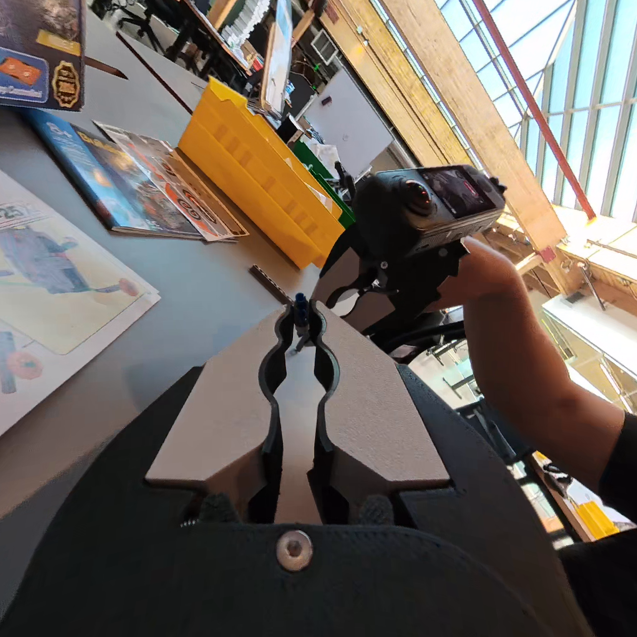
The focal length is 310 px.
Which of the surface at (120, 42) and the surface at (232, 255) is the camera farther from? Answer in a sentence. Answer: The surface at (120, 42) is further away.
In this picture, how far from the camera is the surface at (375, 116) in m? Tell me briefly. Answer: Maybe 3.532 meters.
How far into the scene is the surface at (374, 361), counting from the camera in m? Answer in a sentence. Answer: The camera is 0.097 meters from the surface at (374, 361).
